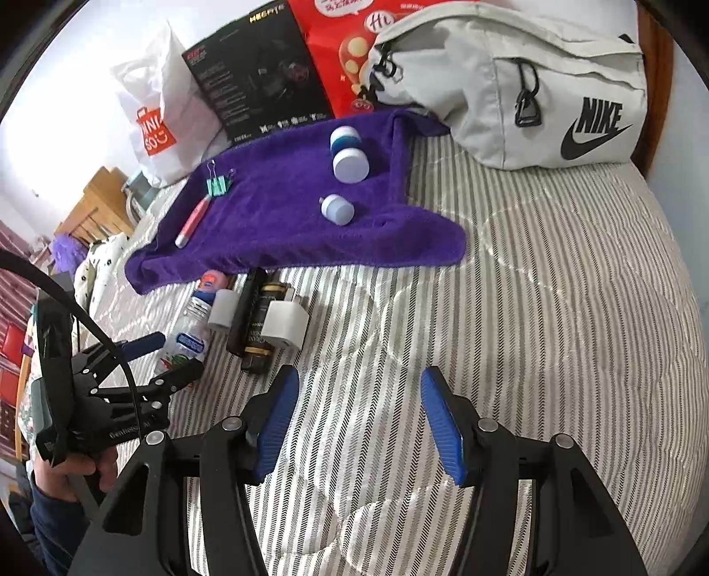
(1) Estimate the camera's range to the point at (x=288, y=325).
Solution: It's 18.4 centimetres away.
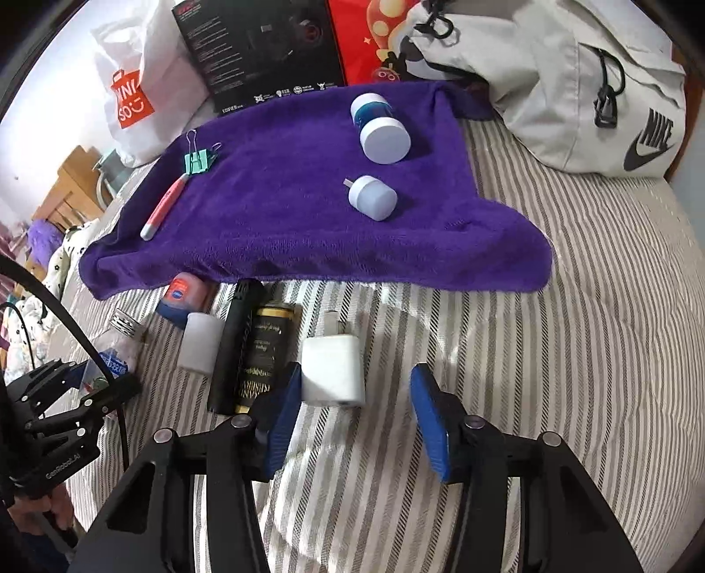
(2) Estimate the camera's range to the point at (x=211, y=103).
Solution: It's 29.9 centimetres away.
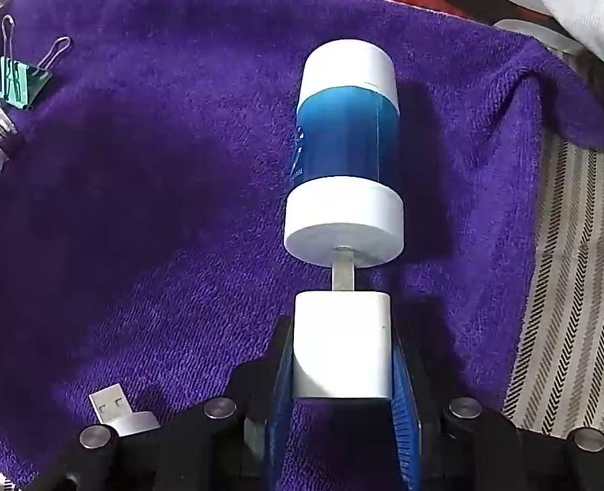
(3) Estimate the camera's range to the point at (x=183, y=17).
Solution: It's 17.6 centimetres away.
